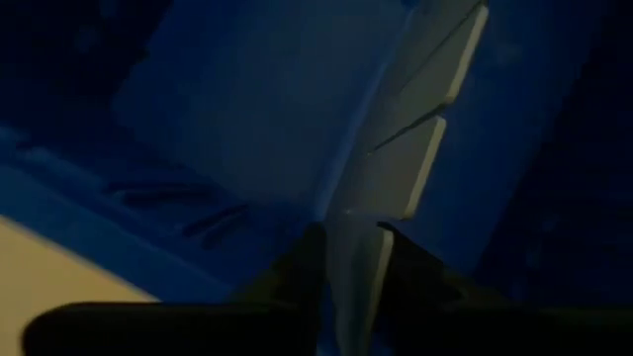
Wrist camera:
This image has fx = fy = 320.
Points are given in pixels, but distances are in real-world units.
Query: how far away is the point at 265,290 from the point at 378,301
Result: about 1.2 inches
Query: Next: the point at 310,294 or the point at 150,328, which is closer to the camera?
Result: the point at 150,328
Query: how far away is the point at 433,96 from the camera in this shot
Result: about 3.2 inches
